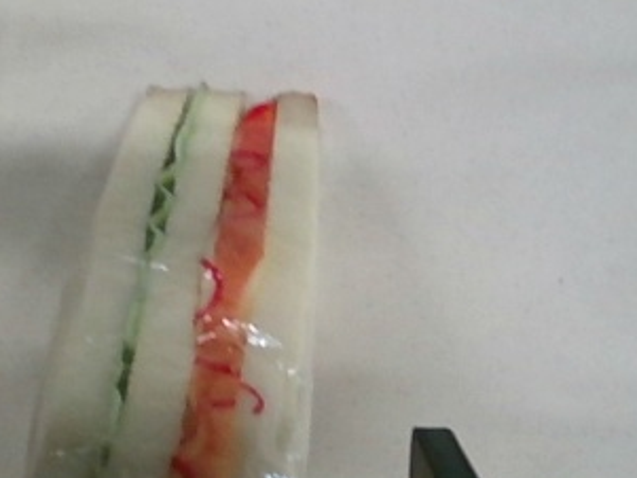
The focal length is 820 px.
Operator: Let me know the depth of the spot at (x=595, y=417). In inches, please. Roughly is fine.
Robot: 10in
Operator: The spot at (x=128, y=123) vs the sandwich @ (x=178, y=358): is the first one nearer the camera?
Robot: no
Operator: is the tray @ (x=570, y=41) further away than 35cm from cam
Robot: no
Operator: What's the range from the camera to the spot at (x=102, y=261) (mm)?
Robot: 184mm
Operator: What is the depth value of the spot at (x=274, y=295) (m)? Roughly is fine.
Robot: 0.19m
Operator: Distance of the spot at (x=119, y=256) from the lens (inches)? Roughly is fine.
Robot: 7in
